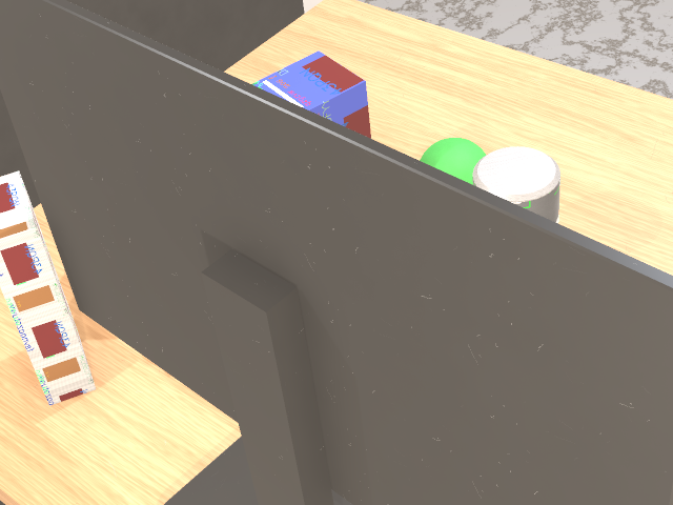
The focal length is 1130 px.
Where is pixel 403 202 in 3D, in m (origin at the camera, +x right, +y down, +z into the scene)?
(0.031, -0.023, 0.529)

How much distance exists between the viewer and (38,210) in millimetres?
1176

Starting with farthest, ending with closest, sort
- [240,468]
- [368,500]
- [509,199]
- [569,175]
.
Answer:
[569,175]
[509,199]
[240,468]
[368,500]

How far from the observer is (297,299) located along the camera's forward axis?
0.650m

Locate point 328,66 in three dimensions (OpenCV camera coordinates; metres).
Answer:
(-0.007, -0.160, 0.972)

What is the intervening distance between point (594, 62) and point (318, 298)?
6.164ft

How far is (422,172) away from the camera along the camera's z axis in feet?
1.666

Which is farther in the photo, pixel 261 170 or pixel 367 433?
pixel 367 433

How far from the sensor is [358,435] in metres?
0.702

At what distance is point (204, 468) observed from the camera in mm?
894

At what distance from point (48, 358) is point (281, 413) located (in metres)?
0.317

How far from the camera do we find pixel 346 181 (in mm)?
551

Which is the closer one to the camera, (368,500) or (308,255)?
(308,255)

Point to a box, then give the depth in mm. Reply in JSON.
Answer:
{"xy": [31, 286], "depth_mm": 885}

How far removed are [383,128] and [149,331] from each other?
0.460 metres

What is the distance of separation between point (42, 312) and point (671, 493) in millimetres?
555

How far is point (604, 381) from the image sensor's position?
50.0 centimetres

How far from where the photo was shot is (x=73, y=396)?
3.196 ft
